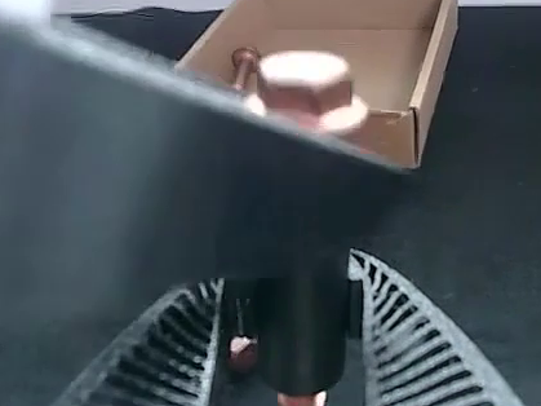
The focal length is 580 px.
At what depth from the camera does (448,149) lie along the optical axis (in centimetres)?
32.2

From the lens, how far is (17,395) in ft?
0.874

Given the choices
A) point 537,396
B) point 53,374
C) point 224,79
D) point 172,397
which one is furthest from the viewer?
point 224,79

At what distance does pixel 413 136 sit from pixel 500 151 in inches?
2.11

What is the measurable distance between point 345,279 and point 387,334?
0.019 meters

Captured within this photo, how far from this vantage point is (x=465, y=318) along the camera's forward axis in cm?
24.2

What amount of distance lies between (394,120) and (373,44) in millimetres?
149

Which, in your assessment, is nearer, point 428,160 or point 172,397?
point 172,397

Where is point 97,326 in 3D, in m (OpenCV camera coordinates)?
(-0.080, 0.057, 0.285)

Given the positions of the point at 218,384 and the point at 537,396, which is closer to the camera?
the point at 218,384

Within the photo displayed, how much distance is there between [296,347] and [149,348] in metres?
0.032

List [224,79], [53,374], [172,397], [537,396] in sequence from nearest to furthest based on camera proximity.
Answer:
[172,397]
[537,396]
[53,374]
[224,79]

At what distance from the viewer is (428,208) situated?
0.292m

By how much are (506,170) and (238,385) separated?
0.175 m

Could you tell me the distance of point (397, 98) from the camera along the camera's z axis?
365 mm

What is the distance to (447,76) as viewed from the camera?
0.374m

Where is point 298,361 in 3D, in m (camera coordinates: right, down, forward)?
(0.006, 0.032, 0.120)

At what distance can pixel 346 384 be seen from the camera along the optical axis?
23.5 cm

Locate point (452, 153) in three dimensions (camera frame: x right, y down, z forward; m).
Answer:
(0.102, -0.028, 0.319)

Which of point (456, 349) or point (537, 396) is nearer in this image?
point (456, 349)

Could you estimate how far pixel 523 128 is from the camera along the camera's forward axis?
32.1 cm

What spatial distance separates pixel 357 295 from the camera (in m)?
0.119

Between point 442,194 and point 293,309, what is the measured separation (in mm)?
203
